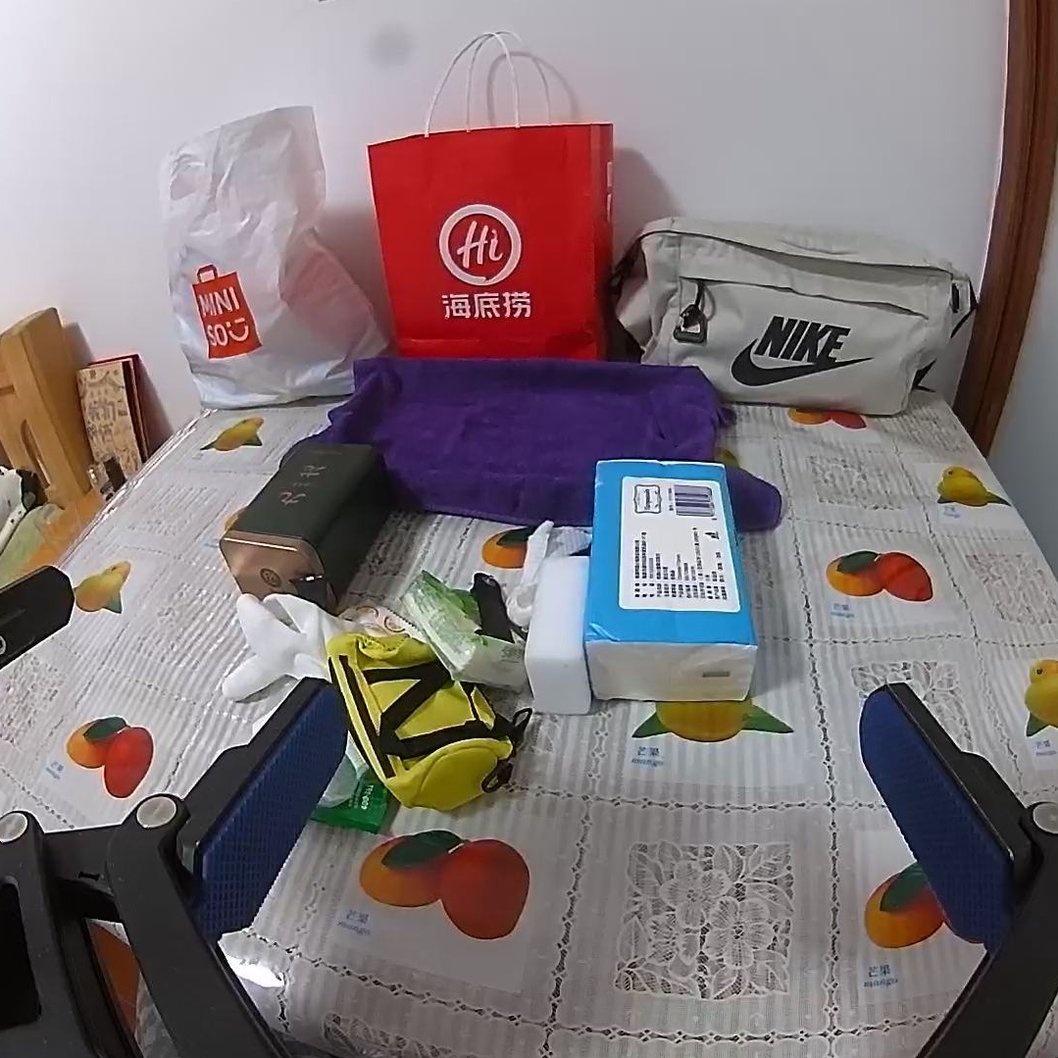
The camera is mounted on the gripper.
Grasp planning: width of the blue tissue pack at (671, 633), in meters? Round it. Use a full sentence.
The blue tissue pack at (671, 633) is roughly 0.09 meters across.
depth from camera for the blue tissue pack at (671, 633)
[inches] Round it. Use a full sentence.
From where the picture was taken, the blue tissue pack at (671, 633) is about 12 inches away.
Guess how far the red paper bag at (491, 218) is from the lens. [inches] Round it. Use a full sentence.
The red paper bag at (491, 218) sits 21 inches from the camera.
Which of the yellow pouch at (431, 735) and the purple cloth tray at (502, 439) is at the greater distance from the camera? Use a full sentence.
Of the yellow pouch at (431, 735) and the purple cloth tray at (502, 439), the one with the larger depth is the purple cloth tray.
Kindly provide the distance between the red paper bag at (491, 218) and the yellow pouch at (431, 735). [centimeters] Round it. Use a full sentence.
The estimated distance from the yellow pouch at (431, 735) to the red paper bag at (491, 218) is 47 centimeters.
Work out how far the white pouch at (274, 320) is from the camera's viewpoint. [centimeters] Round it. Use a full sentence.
The white pouch at (274, 320) has a depth from the camera of 52 centimeters.
